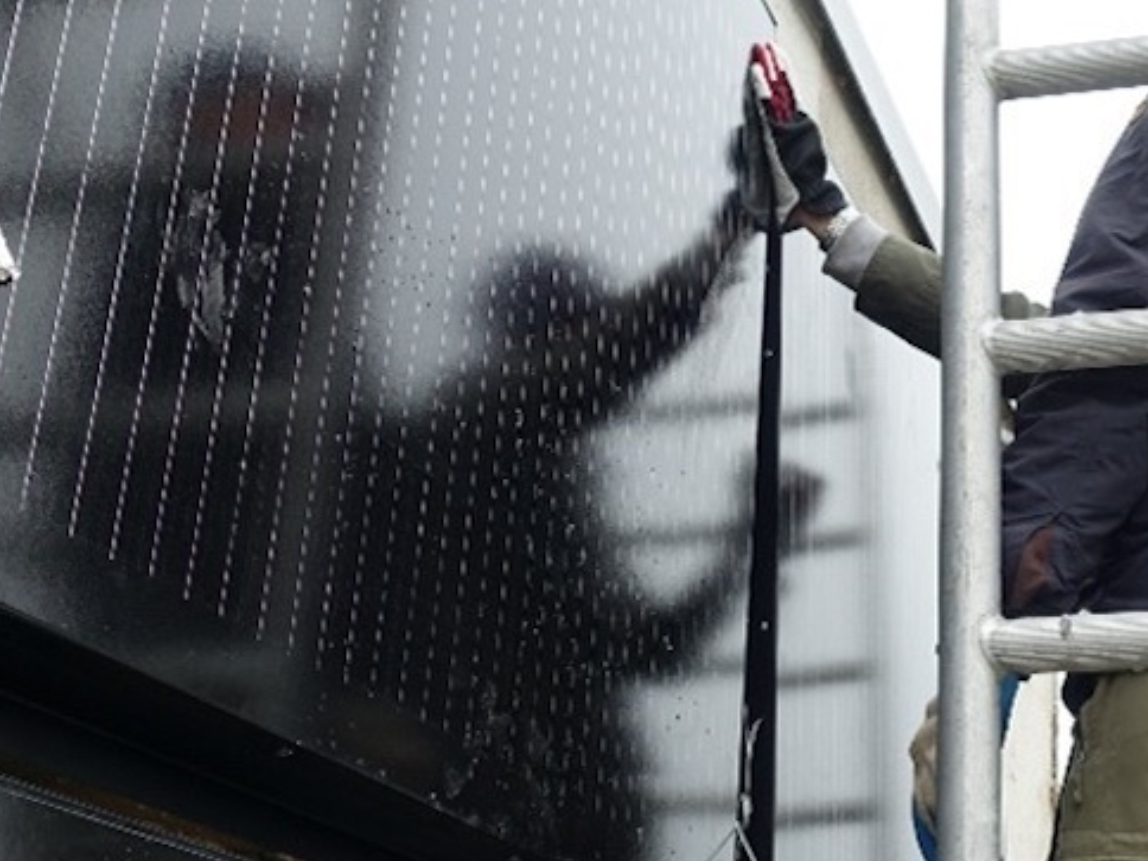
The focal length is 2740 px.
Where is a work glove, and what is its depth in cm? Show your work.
Position in the image: (928, 767)
Opposite edges: (909, 826), (1009, 677)
Size in the image = √((1009 - 909)² + (826 - 677)²) = 179 px
Real size ≈ 15.7 cm
Distance = focal length · real size / size in the image = 2740 · 15.7 / 179 = 240.3 cm
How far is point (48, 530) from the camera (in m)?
1.62
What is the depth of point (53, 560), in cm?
161.9
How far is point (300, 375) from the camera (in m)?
1.86
